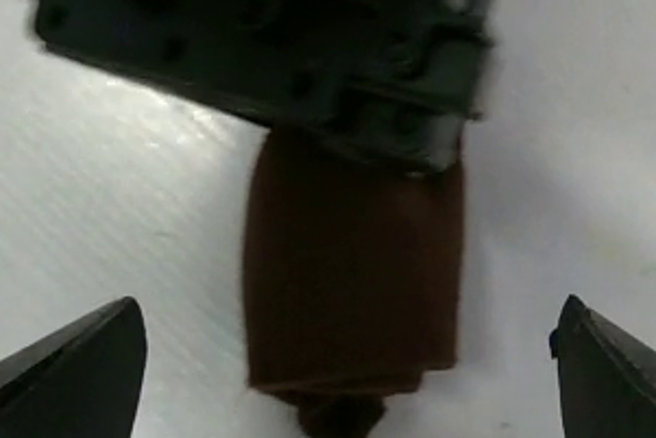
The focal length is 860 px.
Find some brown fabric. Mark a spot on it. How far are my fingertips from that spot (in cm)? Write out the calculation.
Where the fingertips would meet: pixel (346, 326), depth ≈ 14.9 cm
Brown fabric: pixel (351, 247), depth ≈ 17.8 cm
Ahead = object depth − fingertip depth = 17.8 − 14.9 = 2.9 cm
Right of the fingertips ≈ 0.0 cm
Down from the fingertips ≈ -1.3 cm
Total distance = √(ahead² + right² + down²) = √(2.9² + 0.0² + (-1.3)²) = 3.2 cm
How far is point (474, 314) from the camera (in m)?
0.218
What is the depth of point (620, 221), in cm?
22.5
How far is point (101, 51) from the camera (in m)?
0.123
